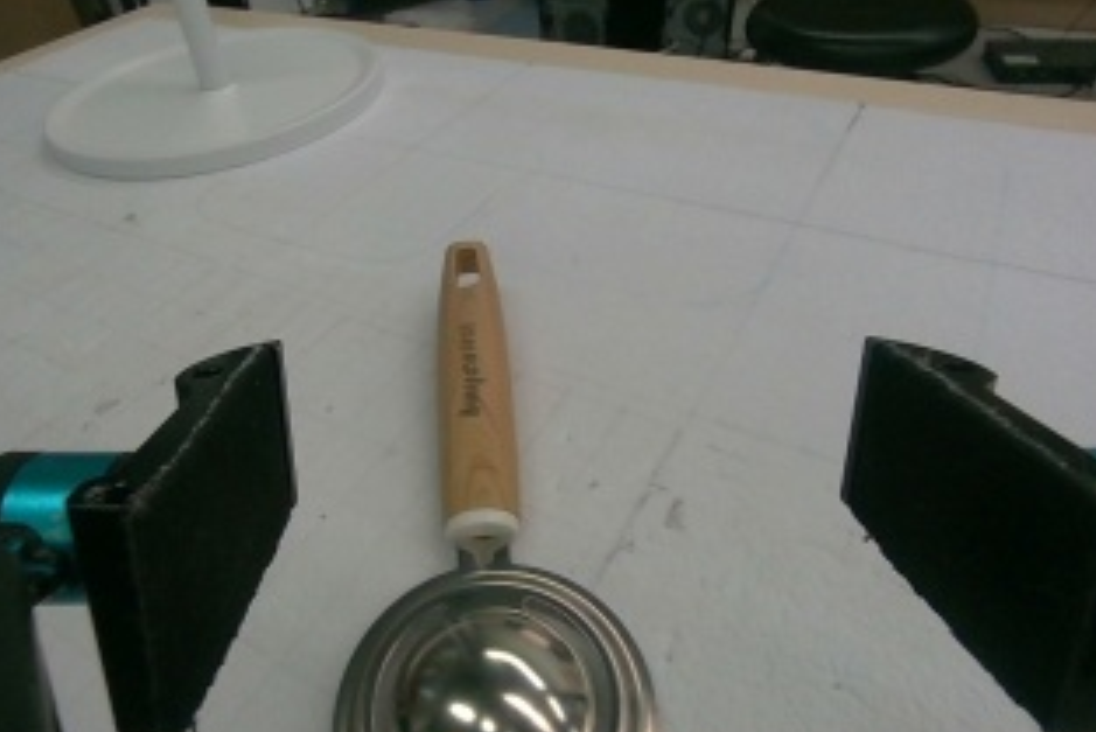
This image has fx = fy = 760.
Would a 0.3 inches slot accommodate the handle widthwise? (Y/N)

N

